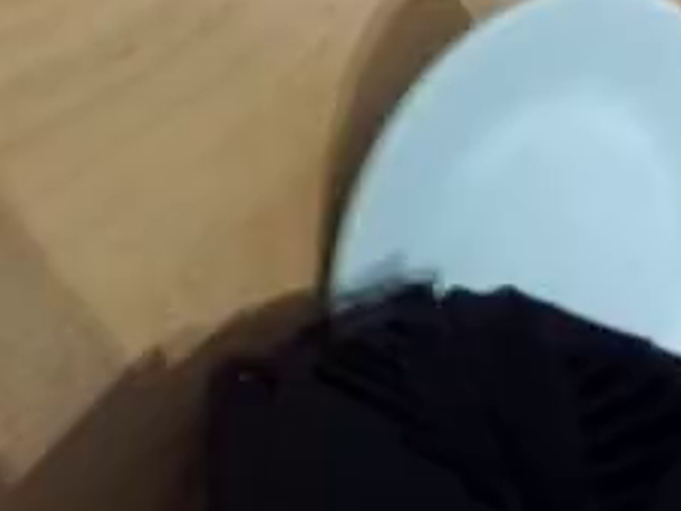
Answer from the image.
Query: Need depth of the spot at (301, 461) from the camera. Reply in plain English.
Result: From where the picture was taken, the spot at (301, 461) is about 138 millimeters away.
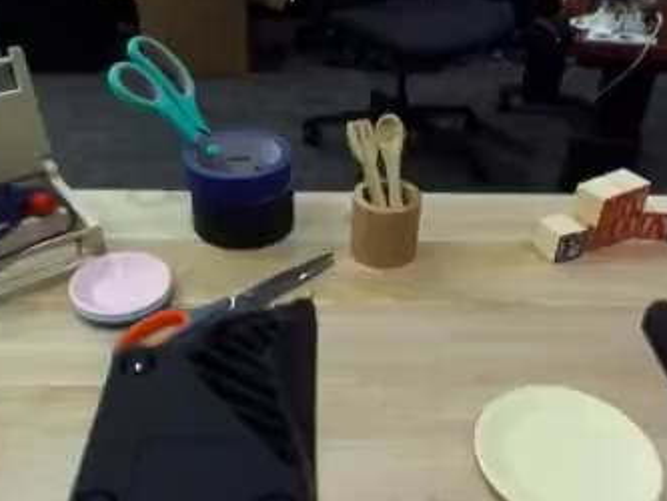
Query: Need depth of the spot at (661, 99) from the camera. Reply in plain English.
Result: From where the picture was taken, the spot at (661, 99) is about 3130 millimeters away.
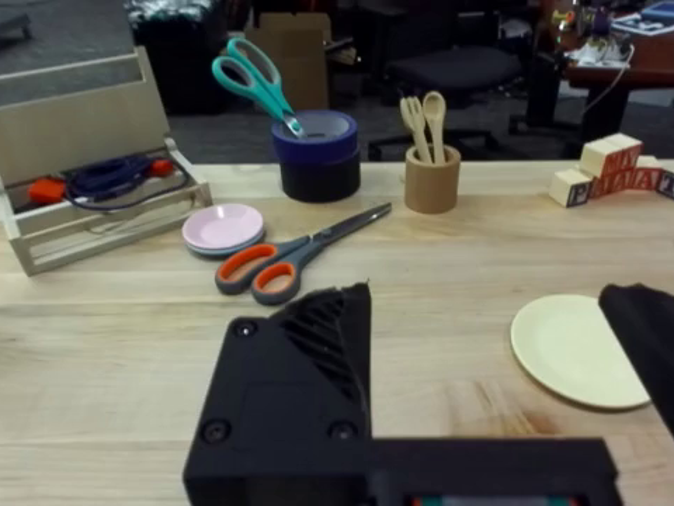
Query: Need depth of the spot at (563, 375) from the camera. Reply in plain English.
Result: From where the picture was taken, the spot at (563, 375) is about 363 millimeters away.
